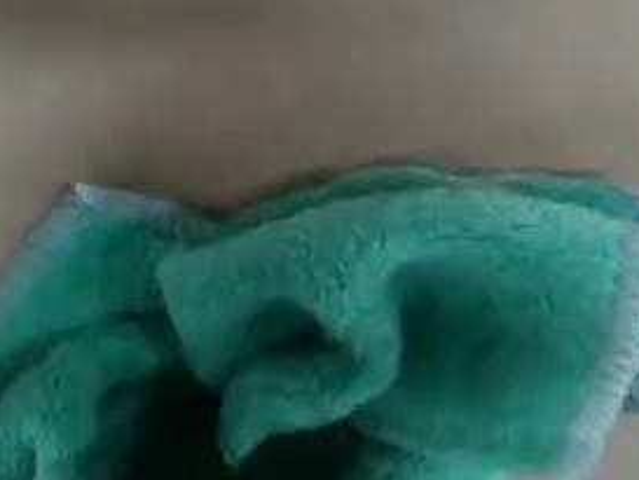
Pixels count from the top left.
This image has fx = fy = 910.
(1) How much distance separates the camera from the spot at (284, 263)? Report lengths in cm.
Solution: around 13.5 cm
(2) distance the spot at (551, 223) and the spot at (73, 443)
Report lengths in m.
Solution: around 0.081 m
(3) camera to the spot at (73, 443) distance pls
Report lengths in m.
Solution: around 0.144 m
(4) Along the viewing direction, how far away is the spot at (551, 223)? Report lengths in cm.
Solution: around 13.5 cm
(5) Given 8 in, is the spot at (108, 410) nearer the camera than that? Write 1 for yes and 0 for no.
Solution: 1
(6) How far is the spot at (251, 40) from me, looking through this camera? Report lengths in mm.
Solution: around 144 mm
